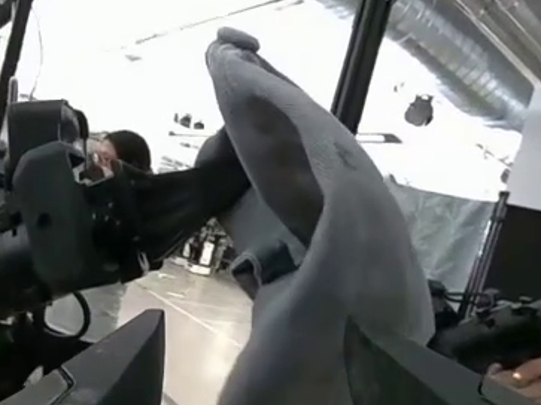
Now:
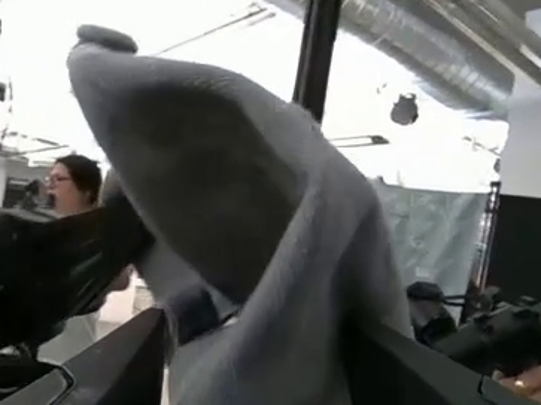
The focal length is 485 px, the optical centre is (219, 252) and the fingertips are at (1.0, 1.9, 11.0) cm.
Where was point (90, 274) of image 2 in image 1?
[181, 224]
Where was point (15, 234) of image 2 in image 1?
[132, 181]
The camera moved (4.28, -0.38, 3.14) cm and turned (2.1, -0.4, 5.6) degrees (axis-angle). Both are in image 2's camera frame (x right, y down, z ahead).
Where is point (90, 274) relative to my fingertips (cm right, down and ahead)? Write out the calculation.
Same point in image 1: (181, 224)
Lens distortion: small
Corrected for the turn = (181, 224) rotated by (-2.1, 0.4, -5.6) degrees = (183, 245)
Disparity in x = 183 - 90 = 93 px
Pixels from centre = 183 - 219 = -36 px
Depth = (focal length × move right - pixels from centre × move ahead) / disparity = (485 × 4.28 - (-36) × 3.14) / 93 = (2075.8 - (-113.04)) / 93 = 2188.84 / 93 = 23.5 cm
Right of the camera = (x - centre x) × depth / focal length = (90 - 219) × 23.5 / 485 = -6.3 cm
Down from the camera = (y - centre y) × depth / focal length = (274 - 252) × 23.5 / 485 = 1.1 cm
From the fingertips = (right, down, depth) - fingertips = (-6.3, 1.1, 23.5) - (1.0, 1.9, 11.0) = (-7.3, -0.8, 12.5) cm
Between the fingers? no
